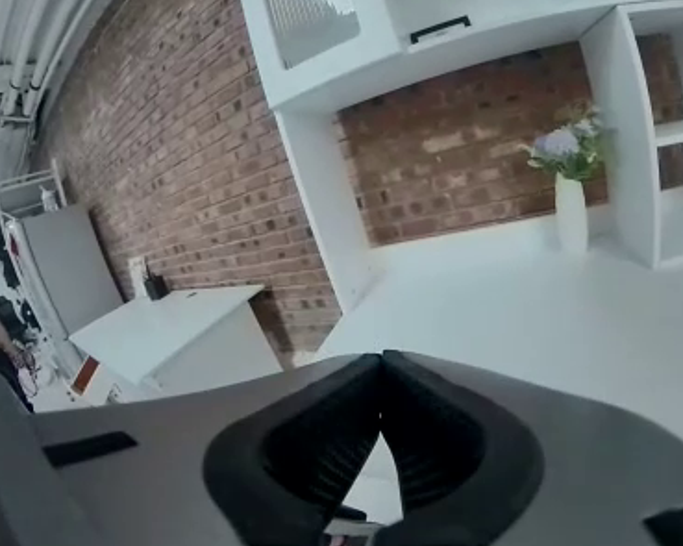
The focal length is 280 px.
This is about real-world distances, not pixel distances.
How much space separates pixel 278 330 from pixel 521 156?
3.881 feet

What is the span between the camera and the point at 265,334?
136.1cm

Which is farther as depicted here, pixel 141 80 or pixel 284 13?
pixel 141 80

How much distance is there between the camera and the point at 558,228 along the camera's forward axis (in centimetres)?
53.6

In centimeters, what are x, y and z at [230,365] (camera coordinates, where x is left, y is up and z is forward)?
(40.4, -34.4, 101.6)

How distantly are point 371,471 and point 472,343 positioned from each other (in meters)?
0.257

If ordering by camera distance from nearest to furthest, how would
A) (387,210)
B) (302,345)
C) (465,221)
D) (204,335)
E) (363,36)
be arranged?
(363,36) → (465,221) → (387,210) → (204,335) → (302,345)

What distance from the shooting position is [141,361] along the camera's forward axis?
0.840m

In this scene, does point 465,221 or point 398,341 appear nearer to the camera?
point 398,341

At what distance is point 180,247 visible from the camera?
1.364 metres

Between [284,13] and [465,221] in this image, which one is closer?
[284,13]

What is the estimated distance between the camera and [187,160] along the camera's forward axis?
109.3cm

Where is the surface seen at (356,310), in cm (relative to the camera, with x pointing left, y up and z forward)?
(-3.5, -9.1, 69.5)

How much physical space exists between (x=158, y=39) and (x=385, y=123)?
117.0cm

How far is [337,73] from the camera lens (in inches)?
16.45

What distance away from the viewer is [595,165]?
397 millimetres

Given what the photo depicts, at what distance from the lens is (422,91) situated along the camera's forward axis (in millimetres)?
623

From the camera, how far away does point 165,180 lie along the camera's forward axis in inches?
47.71

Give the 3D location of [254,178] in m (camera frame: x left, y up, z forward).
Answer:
(0.331, 0.339, 0.988)

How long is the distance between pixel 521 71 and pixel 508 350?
2.188ft

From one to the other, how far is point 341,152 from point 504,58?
51.7 cm

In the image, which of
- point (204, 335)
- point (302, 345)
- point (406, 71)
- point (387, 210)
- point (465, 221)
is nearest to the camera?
point (406, 71)

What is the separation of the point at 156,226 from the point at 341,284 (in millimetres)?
1264
